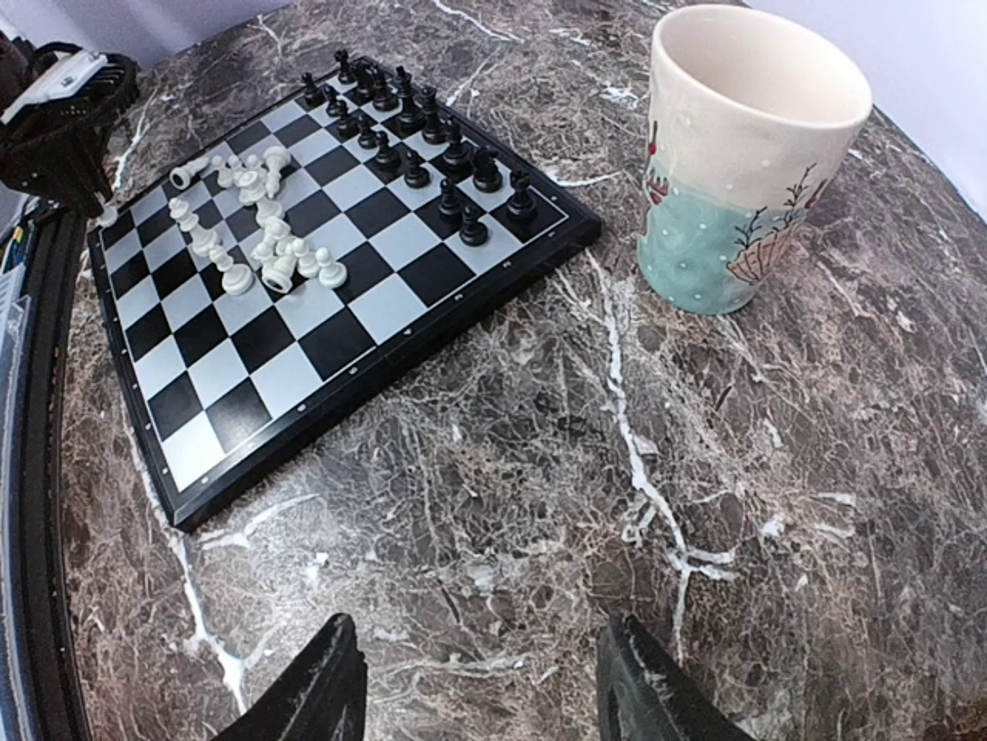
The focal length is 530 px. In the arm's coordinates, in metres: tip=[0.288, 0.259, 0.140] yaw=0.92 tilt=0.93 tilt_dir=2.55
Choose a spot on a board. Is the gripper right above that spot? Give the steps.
Board: at (235, 378)
Spot straight below the gripper: (506, 632)
Offset right in the picture ≈ -0.140 m
Offset up in the picture ≈ 0.121 m
Picture right, in the arm's axes = (cos(yaw), sin(yaw)) = (cos(0.92), sin(0.92)) = (0.606, 0.796)
Picture up, in the arm's axes = (-sin(yaw), cos(yaw)) = (-0.796, 0.606)
Move = offset right * picture right + offset up * picture up = -0.140 * (0.606, 0.796) + 0.121 * (-0.796, 0.606) = (-0.181, -0.038) m
Target = tip + move = (0.288, 0.259) + (-0.181, -0.038) = (0.107, 0.221) m
Length of the move = sqrt((-0.181)^2 + (-0.038)^2) = 0.185 m
Lined up (within 0.02 m)? 0.185 >= 0.02, so no
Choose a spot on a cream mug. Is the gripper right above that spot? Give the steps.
Cream mug: at (748, 85)
Spot straight below the gripper: (506, 632)
Offset right in the picture ≈ 0.128 m
Offset up in the picture ≈ 0.215 m
Picture right, in the arm's axes = (cos(yaw), sin(yaw)) = (cos(0.92), sin(0.92)) = (0.606, 0.796)
Picture up, in the arm's axes = (-sin(yaw), cos(yaw)) = (-0.796, 0.606)
Move = offset right * picture right + offset up * picture up = 0.128 * (0.606, 0.796) + 0.215 * (-0.796, 0.606) = (-0.094, 0.232) m
Target = tip + move = (0.288, 0.259) + (-0.094, 0.232) = (0.194, 0.491) m
Length of the move = sqrt((-0.094)^2 + 0.232^2) = 0.250 m
Lined up (within 0.02 m)? 0.250 >= 0.02, so no
